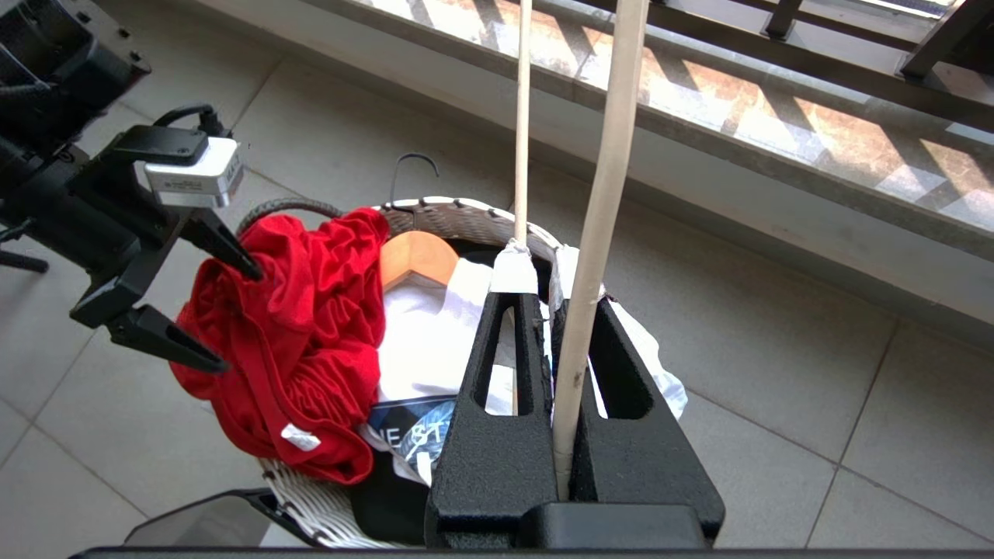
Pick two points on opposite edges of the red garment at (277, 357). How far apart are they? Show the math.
True size ≈ 20.6 cm
Opposite edges: (268, 457), (290, 217)
Apparent size = sqrt((290 - 268)^2 + (457 - 217)^2) = 241 px
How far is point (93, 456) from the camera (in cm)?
85.9
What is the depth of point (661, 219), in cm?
79.7
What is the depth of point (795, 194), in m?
0.563
